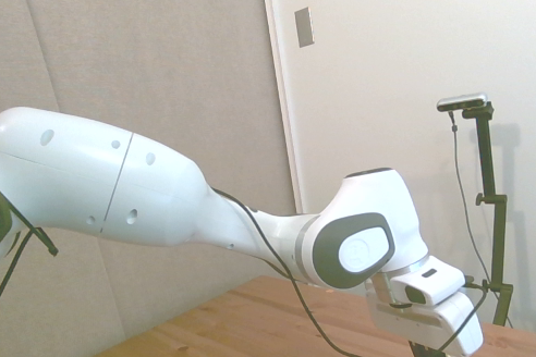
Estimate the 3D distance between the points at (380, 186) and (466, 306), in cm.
18.1
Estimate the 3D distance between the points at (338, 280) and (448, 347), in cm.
17.5
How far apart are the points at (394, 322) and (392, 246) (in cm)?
16.3
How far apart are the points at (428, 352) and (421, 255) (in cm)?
14.7
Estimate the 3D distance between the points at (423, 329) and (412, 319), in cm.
2.1
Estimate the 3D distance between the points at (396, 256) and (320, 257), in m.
0.110
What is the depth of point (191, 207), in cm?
42.2
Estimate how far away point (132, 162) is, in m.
0.383
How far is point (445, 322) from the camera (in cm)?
52.3
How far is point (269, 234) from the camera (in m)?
0.580
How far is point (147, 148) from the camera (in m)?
0.398
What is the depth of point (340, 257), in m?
0.488
